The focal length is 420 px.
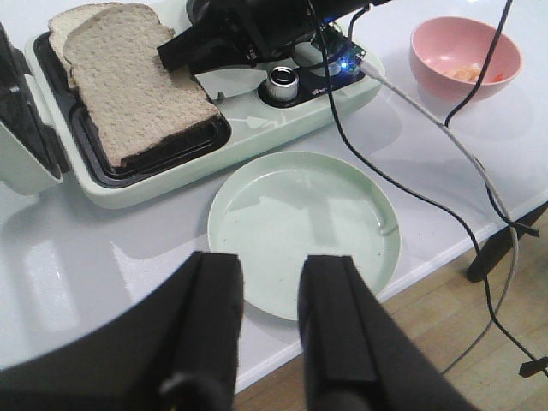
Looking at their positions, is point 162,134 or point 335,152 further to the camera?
point 335,152

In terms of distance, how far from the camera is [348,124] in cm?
51.0

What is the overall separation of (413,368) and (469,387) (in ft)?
4.046

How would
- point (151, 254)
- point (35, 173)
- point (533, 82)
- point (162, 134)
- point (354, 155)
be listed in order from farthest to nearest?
point (533, 82) → point (354, 155) → point (151, 254) → point (162, 134) → point (35, 173)

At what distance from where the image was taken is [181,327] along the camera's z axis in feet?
0.269

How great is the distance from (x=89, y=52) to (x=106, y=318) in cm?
24.0

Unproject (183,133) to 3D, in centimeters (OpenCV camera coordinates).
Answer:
(-8.3, -4.8, 38.1)

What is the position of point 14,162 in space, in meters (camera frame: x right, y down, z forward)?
(-0.178, -0.017, 0.291)

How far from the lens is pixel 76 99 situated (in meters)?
0.429

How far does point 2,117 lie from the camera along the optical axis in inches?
10.95

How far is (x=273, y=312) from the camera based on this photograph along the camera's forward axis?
357 millimetres

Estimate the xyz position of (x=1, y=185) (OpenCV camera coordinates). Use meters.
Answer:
(-0.281, -0.001, 0.435)

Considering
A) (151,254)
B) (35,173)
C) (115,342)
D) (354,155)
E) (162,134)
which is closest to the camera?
(115,342)

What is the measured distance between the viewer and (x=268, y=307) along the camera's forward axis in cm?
36.4

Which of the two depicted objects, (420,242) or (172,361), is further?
(420,242)

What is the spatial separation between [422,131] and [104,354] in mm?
498

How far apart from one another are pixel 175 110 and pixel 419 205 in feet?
0.879

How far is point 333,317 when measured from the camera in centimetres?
8.5

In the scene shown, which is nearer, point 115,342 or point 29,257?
point 115,342

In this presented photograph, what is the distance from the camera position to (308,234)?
1.354 feet

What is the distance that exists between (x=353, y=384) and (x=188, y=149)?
1.143 feet

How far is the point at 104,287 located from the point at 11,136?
0.532 ft

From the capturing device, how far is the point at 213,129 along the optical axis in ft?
1.357
